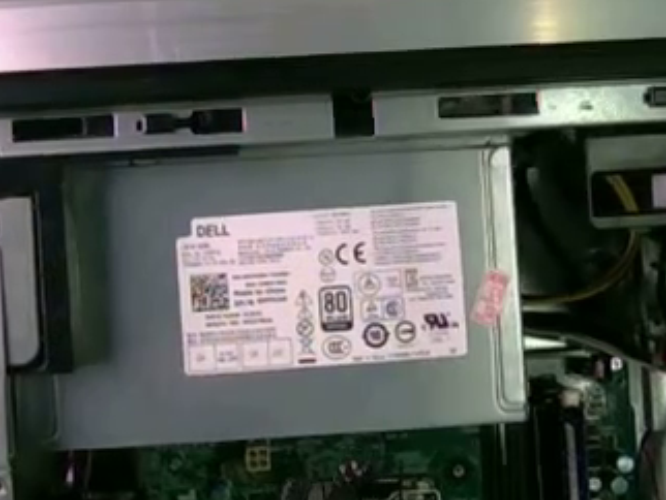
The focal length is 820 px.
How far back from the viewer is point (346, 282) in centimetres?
22.7

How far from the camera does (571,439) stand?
1.182 ft

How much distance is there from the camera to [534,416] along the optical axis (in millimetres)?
375

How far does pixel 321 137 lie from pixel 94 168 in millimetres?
62

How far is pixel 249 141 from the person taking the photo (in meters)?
0.213

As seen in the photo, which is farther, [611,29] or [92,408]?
[611,29]

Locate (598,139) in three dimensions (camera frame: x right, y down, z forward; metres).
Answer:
(0.074, -0.031, 0.233)

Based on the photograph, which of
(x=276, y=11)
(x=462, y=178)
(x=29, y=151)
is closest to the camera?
(x=29, y=151)

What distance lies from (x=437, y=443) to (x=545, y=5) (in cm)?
20.9

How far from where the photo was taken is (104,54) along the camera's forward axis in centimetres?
36.9

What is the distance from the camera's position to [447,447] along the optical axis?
377 millimetres

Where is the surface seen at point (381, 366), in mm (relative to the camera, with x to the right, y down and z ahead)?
(13, 32, 229)

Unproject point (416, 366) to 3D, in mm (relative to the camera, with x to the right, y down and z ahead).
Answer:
(23, 32, 229)

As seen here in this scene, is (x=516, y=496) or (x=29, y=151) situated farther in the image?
(x=516, y=496)

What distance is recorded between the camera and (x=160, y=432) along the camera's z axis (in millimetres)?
224

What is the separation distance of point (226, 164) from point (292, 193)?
2.0 cm

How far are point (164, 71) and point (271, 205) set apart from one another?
46mm

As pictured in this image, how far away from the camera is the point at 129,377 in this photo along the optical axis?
22.2 centimetres

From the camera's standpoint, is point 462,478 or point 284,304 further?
point 462,478

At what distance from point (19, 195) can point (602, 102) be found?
0.156 metres

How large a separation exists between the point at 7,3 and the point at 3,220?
7.97 inches

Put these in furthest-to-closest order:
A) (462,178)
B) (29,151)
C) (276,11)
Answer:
(276,11)
(462,178)
(29,151)

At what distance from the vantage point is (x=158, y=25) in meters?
0.371
